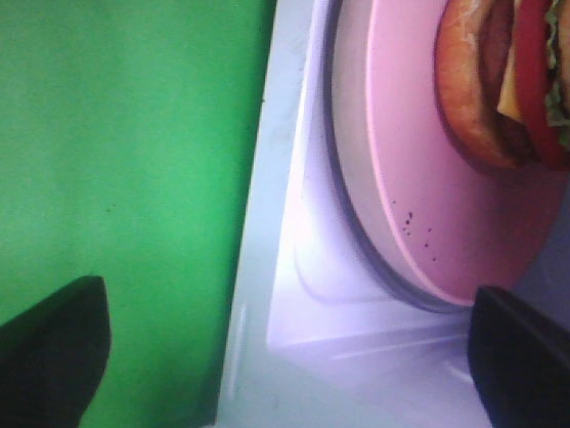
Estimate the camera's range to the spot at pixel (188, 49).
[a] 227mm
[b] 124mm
a
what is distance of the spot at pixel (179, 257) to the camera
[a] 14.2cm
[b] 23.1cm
b
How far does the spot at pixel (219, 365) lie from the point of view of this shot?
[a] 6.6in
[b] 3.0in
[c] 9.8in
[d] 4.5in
c
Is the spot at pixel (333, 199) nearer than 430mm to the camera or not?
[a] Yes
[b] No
a
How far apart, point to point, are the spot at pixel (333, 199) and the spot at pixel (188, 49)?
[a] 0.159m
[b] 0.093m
b
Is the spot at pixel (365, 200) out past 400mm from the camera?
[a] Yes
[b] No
b
